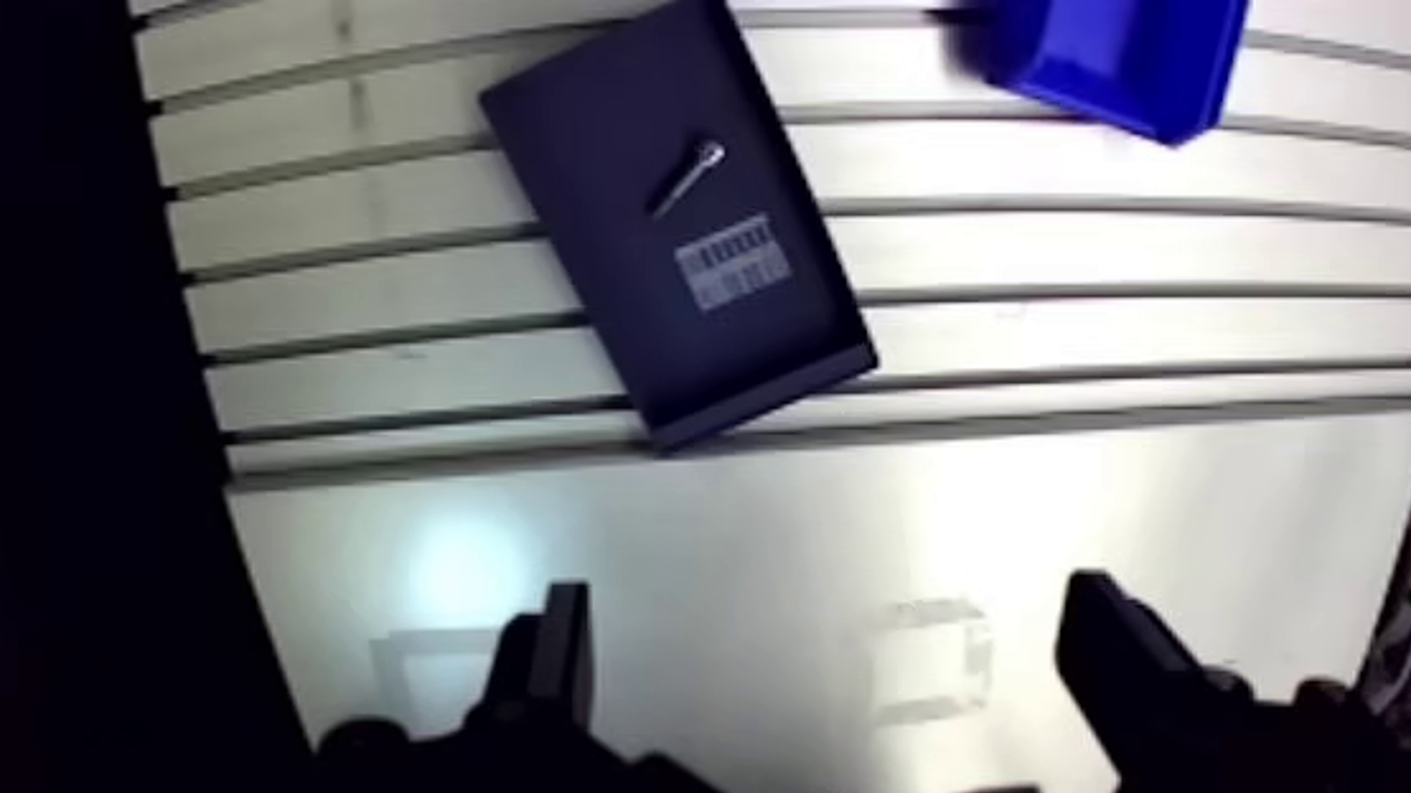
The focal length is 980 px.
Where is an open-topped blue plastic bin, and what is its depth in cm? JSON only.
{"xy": [1122, 92], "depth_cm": 43.7}
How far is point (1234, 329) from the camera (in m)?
0.505
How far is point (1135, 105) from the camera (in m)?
0.433
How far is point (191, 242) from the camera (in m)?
0.489
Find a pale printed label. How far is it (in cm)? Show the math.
Location: (720, 263)
Endpoints: (685, 284), (778, 243)
Span in pixels = √((778 − 685)² + (284 − 243)²) = 102 px
Physical span ≈ 5.2 cm
Distance = focal length × physical span ÷ span in pixels = 980 × 5.2 ÷ 102 = 50.0 cm
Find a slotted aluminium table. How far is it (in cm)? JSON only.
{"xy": [680, 573], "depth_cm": 56.7}
